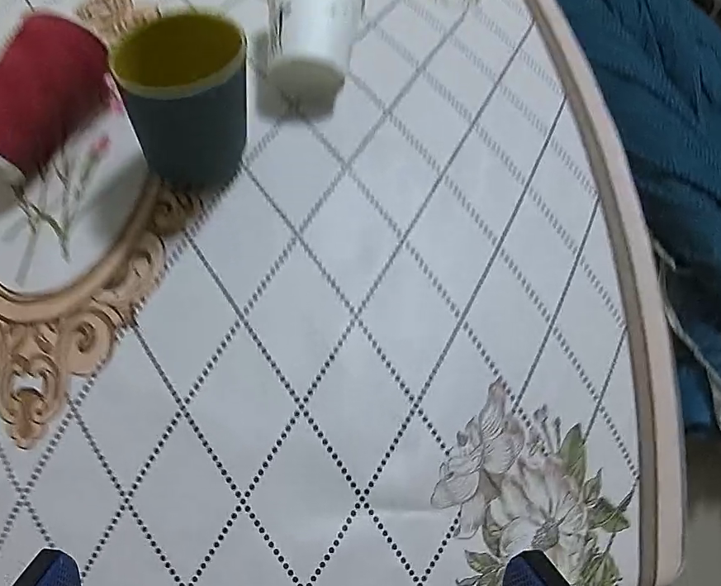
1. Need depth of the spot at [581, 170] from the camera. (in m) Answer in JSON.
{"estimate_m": 0.397}
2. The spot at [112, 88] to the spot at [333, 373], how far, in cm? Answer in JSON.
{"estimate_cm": 28.2}
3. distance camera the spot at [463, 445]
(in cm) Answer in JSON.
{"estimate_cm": 30.1}
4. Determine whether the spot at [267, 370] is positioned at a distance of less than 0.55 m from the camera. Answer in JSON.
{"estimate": true}
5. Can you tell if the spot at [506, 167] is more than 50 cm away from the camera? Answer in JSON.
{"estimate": false}
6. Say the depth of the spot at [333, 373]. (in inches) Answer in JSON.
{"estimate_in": 11.9}
